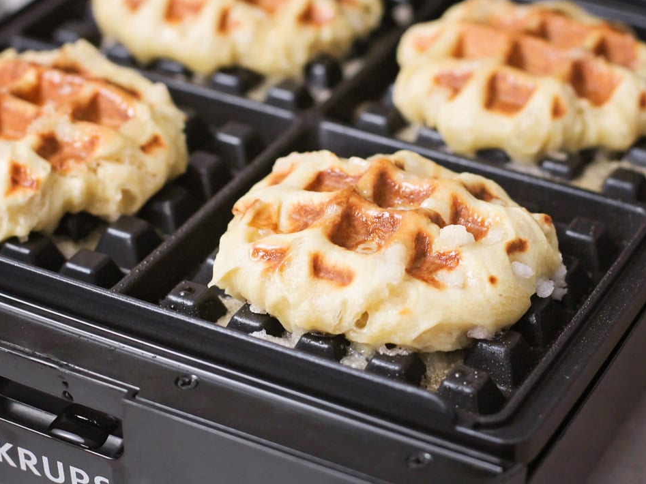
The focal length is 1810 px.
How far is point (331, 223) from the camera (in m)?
0.498
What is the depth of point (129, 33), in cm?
62.9
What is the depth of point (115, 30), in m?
0.640
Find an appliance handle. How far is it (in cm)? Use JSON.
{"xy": [41, 397], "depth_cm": 50.5}
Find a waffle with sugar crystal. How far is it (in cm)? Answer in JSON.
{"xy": [385, 251], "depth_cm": 48.6}
